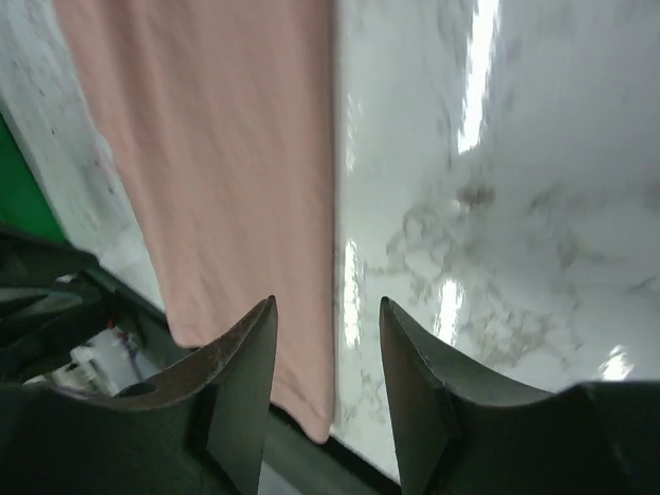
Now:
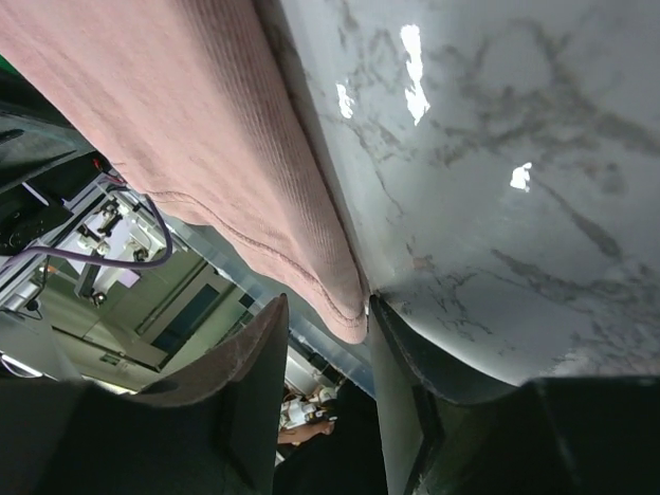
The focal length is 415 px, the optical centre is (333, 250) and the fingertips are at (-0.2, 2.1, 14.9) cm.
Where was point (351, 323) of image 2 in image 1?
[327, 422]
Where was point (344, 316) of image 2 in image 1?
[324, 417]
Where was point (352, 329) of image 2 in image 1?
[326, 427]
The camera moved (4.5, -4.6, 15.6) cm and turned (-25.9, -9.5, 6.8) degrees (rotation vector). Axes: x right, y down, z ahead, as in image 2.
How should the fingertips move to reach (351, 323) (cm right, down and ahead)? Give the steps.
In image 1: (327, 422)
Lens distortion: small
With the camera's turn undone = (327, 422) rotated by (25.9, 9.5, -6.8) degrees = (404, 222)
Parallax in y = 222 - 323 = -101 px
Pixels from centre = 222 - 250 = -28 px
Depth = (focal length * move down - pixels from centre * move ahead) / parallax = (415 * (-4.6) - (-28) * 15.6) / (-101) = (-1909 - (-436.8)) / (-101) = -1472.2 / (-101) = 14.6 cm
Right of the camera = (x - centre x) * depth / focal length = (351 - 333) * 14.6 / 415 = 0.6 cm
Down from the camera = (y - centre y) * depth / focal length = (323 - 250) * 14.6 / 415 = 2.6 cm
Offset = (right, down, depth) - fingertips = (0.6, 2.6, 14.6) - (-0.2, 2.1, 14.9) = (0.8, 0.5, -0.3) cm
Between the fingers? yes
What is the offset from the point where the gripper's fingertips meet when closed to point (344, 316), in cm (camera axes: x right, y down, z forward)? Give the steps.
In image 1: (324, 417)
Lens distortion: small
With the camera's turn undone = (324, 417) rotated by (25.9, 9.5, -6.8) degrees = (400, 218)
Parallax in y = 218 - 316 = -98 px
Pixels from centre = 218 - 250 = -32 px
Depth = (focal length * move down - pixels from centre * move ahead) / parallax = (415 * (-4.6) - (-32) * 15.6) / (-98) = (-1909 - (-499.2)) / (-98) = -1409.8 / (-98) = 14.4 cm
Right of the camera = (x - centre x) * depth / focal length = (344 - 333) * 14.4 / 415 = 0.4 cm
Down from the camera = (y - centre y) * depth / focal length = (316 - 250) * 14.4 / 415 = 2.3 cm
Offset = (right, down, depth) - fingertips = (0.4, 2.3, 14.4) - (-0.2, 2.1, 14.9) = (0.6, 0.2, -0.5) cm
Between the fingers? yes
